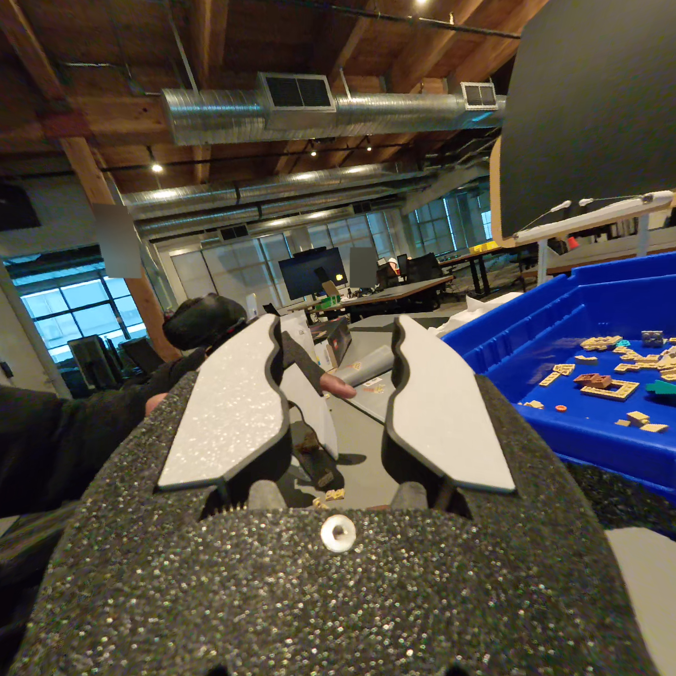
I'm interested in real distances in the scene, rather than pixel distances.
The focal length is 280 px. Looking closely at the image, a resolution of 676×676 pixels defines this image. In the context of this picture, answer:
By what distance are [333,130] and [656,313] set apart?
3.730m

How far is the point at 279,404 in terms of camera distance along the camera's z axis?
0.080 m

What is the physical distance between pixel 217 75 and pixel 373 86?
2.265 meters

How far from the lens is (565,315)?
35.9cm

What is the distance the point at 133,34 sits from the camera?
2.396m

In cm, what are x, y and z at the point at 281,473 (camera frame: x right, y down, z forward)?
(-1.5, 3.6, 7.7)

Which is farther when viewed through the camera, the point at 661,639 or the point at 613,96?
the point at 613,96

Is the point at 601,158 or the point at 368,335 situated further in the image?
the point at 368,335

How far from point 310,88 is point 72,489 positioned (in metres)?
3.482

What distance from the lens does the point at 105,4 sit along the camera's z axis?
212.9 cm

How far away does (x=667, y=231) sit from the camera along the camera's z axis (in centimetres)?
156.1

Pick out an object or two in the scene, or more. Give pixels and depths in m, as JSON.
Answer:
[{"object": "blue bin", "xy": [541, 351], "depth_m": 0.324}]

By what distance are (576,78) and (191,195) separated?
5.141 m

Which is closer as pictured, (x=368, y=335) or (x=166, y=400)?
(x=166, y=400)

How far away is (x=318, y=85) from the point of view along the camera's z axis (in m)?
2.732

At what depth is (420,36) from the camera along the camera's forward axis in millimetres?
3287

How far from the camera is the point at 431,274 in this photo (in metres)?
3.600

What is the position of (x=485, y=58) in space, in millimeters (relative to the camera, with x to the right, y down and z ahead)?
(2015, -3816, 3879)
